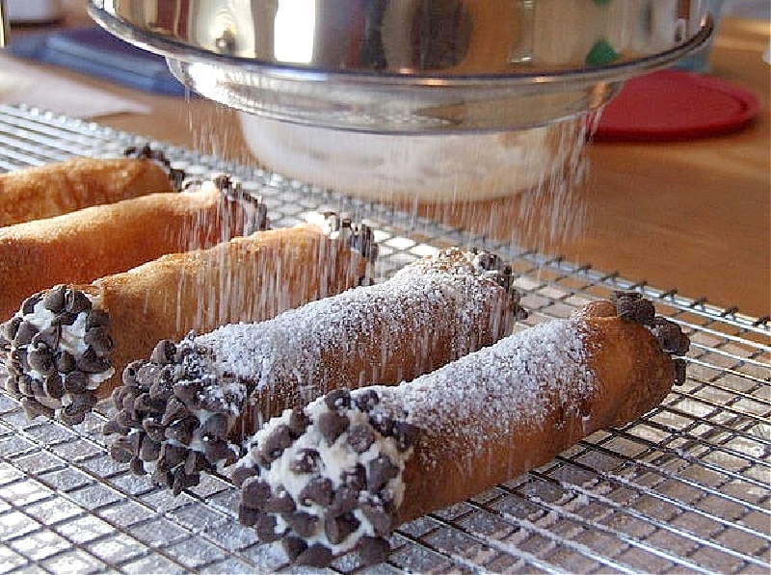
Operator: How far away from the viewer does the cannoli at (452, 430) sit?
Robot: approximately 43.4 cm
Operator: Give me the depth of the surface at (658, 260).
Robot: approximately 60.8 cm
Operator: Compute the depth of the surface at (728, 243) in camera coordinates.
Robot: approximately 62.7 cm
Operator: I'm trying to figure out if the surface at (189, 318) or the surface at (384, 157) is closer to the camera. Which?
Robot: the surface at (189, 318)
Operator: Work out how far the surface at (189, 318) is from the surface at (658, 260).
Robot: approximately 19.3 cm
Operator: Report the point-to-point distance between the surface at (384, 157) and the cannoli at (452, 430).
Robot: approximately 21.4 cm
